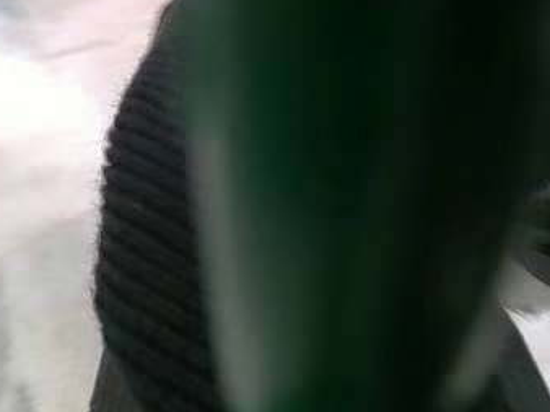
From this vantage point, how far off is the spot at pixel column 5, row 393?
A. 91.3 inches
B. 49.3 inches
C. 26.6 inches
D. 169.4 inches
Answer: C. 26.6 inches
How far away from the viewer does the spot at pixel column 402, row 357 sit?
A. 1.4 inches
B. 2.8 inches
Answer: B. 2.8 inches
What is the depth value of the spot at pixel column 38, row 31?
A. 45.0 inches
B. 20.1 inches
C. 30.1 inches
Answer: C. 30.1 inches
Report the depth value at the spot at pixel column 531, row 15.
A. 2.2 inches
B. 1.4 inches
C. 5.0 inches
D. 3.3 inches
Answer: D. 3.3 inches
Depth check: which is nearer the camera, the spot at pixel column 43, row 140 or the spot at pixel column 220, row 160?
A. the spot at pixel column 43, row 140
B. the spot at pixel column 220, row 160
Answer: B. the spot at pixel column 220, row 160
